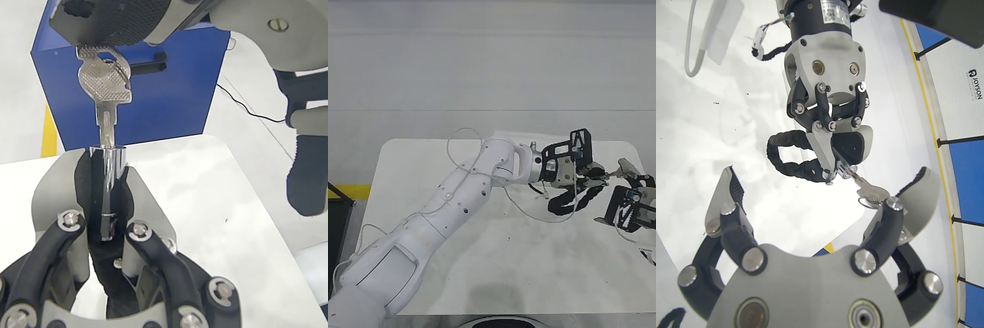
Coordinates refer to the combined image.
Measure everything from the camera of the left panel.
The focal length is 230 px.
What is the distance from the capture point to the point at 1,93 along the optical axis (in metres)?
1.663

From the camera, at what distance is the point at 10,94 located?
166.1 cm

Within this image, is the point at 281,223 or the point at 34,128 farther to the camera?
the point at 34,128

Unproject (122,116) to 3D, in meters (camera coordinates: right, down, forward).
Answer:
(-0.103, -0.120, 0.573)

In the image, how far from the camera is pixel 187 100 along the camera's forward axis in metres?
0.604

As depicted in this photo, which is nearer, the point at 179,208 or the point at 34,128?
the point at 179,208

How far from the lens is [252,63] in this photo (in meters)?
2.110

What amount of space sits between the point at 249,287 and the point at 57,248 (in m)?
0.384

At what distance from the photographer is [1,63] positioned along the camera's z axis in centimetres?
196.8

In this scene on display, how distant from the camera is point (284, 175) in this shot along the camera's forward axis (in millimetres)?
1357

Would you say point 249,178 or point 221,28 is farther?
point 249,178

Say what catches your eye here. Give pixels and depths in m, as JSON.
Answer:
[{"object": "key", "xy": [105, 82], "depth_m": 0.111}, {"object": "shiny lock", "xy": [109, 174], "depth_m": 0.113}]

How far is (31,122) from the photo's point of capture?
4.803ft

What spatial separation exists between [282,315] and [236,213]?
0.170 m

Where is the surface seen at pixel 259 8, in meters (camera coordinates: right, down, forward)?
(0.040, -0.066, 0.107)

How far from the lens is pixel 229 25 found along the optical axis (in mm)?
120

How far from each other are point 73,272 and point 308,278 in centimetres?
75.4

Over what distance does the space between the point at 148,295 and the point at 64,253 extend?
0.033 m
